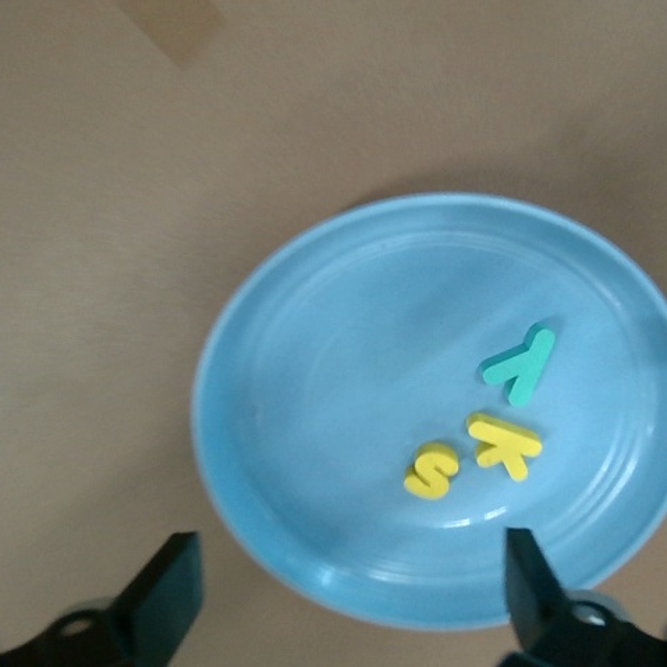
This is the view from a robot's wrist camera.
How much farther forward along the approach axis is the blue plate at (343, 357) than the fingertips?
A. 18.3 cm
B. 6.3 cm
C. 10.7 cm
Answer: B
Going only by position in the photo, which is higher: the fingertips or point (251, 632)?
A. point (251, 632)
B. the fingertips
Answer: B
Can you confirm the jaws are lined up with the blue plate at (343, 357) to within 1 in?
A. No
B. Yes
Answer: A
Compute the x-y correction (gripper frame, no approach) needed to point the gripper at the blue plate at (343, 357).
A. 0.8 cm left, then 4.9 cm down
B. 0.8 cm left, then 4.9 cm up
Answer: B
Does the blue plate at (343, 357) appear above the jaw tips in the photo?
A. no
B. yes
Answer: B
